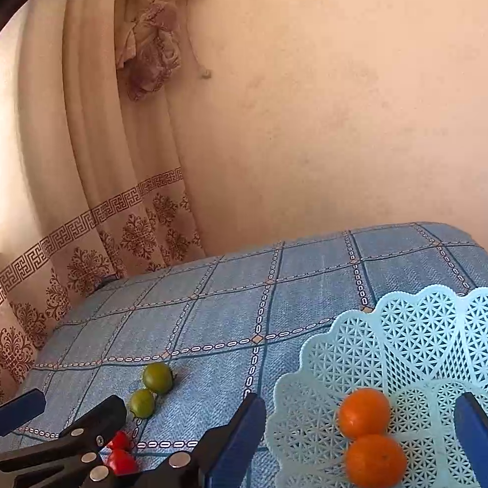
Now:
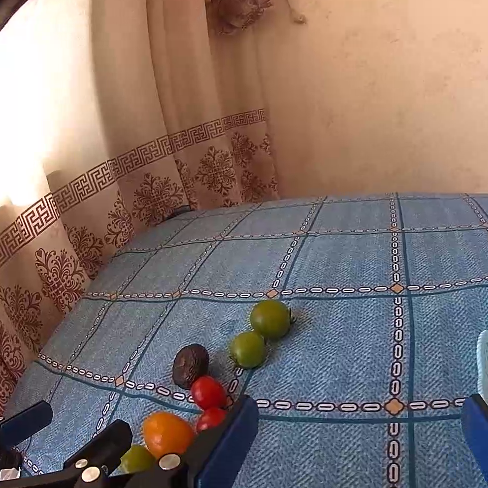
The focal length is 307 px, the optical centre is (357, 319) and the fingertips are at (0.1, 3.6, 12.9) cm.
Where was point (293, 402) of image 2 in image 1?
[172, 441]
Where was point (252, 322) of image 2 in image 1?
[144, 382]
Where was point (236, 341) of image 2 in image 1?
[132, 398]
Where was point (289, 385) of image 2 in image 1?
[170, 429]
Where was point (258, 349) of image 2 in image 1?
[149, 403]
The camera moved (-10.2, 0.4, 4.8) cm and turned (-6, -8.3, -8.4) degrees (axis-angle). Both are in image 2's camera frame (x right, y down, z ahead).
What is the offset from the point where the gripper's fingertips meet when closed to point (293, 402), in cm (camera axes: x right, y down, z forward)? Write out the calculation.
Match in image 1: (172, 441)
Lens distortion: too large to triangulate
Depth by eye ≈ 21.4 cm
Right of the camera ≈ -4.7 cm
Down from the camera ≈ 6.0 cm
From the fingertips = (right, down, depth) - fingertips = (-4.7, 6.0, 21.4) - (0.1, 3.6, 12.9) = (-4.8, 2.4, 8.5) cm
Would the fingertips close on that exact spot? no
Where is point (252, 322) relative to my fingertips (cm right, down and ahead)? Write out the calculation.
Match in image 1: (144, 382)
Lens distortion: too large to triangulate
Depth by eye ≈ 25.0 cm
Right of the camera ≈ -8.9 cm
Down from the camera ≈ 0.3 cm
From the fingertips = (right, down, depth) - fingertips = (-8.9, 0.3, 25.0) - (0.1, 3.6, 12.9) = (-9.0, -3.3, 12.1) cm
Would the fingertips close on that exact spot? no
